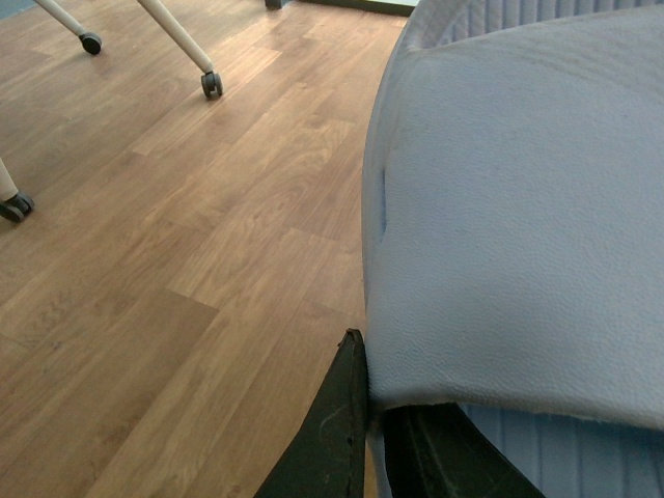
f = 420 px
Between the point at [186, 475] and the pale blue slipper at [519, 206], the one that lies farther from the camera is the point at [186, 475].
In the comparison between the point at [537, 225] and the point at [109, 158], the closer to the camera is the point at [537, 225].
The distance between the camera and the point at [167, 204] comes out to 784 mm.
The distance separating the pale blue slipper at [519, 206] and the point at [273, 82] is roughly 1087 mm.
In camera coordinates, the point at [273, 82] has a depth of 1053 mm.
From the point at [109, 158] to the point at [155, 285] it is 398 mm.
